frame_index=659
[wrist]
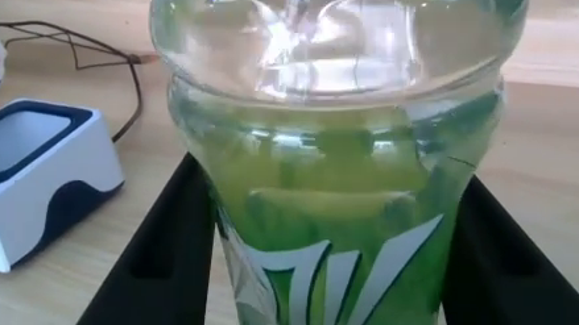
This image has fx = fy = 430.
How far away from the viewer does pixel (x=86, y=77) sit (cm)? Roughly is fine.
60 cm.
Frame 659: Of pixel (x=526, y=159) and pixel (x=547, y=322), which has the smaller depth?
Pixel (x=547, y=322).
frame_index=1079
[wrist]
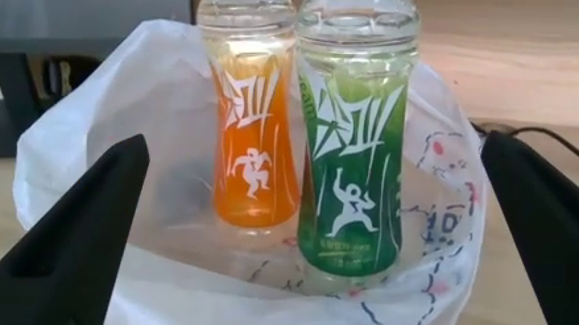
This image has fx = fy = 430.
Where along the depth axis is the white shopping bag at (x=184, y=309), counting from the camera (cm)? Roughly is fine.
22 cm.
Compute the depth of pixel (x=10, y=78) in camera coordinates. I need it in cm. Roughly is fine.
55 cm.
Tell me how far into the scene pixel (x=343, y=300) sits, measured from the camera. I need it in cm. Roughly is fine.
25 cm.
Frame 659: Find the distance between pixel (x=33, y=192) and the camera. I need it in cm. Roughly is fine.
28 cm.
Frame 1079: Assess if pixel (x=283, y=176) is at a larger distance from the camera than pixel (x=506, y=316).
Yes.
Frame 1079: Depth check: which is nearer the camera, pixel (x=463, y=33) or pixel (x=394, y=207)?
Pixel (x=394, y=207).
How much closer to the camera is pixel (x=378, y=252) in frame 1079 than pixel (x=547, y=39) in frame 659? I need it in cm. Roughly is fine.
19 cm.
